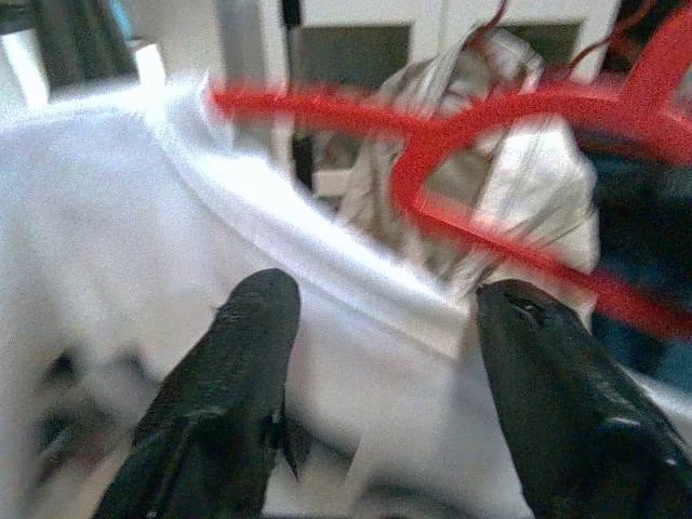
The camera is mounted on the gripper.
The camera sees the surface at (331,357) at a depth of 11.8 centimetres.
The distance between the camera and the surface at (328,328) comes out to 12.0 centimetres.
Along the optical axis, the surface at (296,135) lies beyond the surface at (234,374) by 47.5 centimetres.
